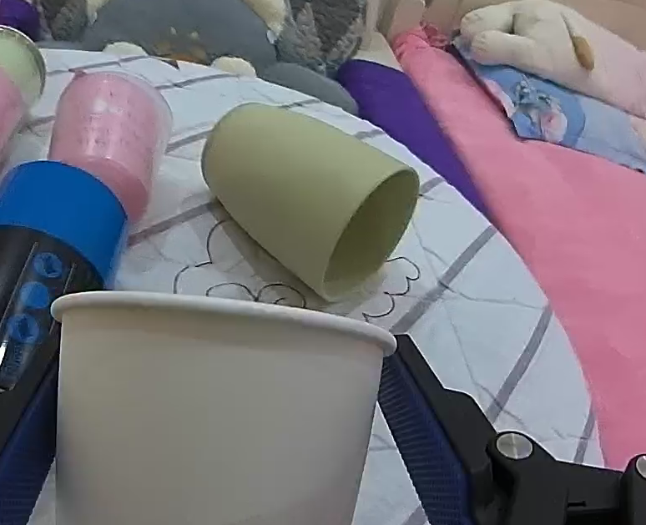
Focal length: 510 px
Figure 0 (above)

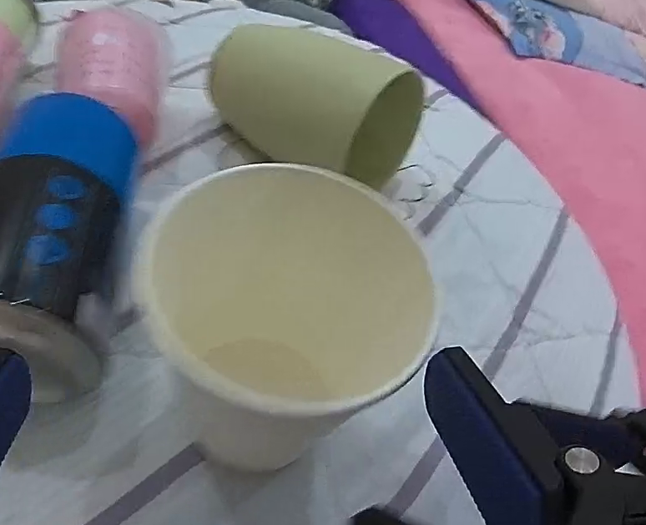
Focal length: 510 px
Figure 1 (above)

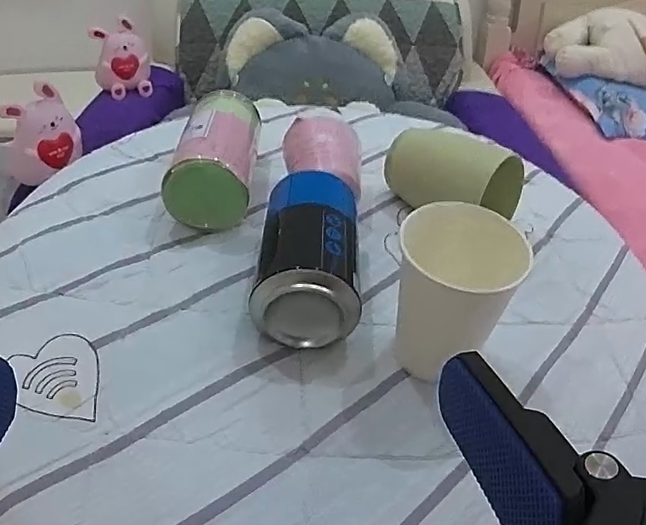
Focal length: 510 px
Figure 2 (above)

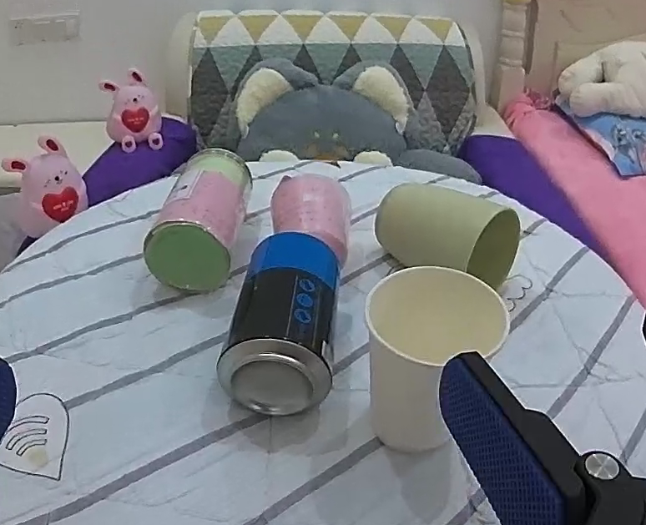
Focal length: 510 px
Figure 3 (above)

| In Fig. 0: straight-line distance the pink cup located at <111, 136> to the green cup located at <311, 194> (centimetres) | 10.0 |
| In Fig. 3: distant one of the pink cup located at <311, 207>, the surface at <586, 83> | surface at <586, 83> |
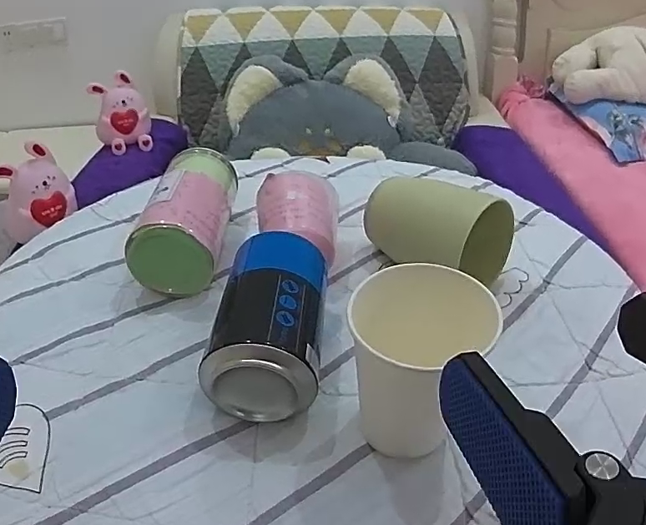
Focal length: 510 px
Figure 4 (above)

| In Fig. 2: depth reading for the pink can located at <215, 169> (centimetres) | 35.6 |
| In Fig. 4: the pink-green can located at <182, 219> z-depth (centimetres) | 34.7 |
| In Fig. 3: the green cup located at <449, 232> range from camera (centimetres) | 36.5 |
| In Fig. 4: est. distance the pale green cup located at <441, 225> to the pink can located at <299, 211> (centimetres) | 10.4 |
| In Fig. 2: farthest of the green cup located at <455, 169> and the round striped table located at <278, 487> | green cup |
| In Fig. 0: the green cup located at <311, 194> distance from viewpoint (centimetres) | 23.1 |
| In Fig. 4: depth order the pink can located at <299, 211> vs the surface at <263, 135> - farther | surface at <263, 135> |
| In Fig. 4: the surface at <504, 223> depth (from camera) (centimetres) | 37.5 |
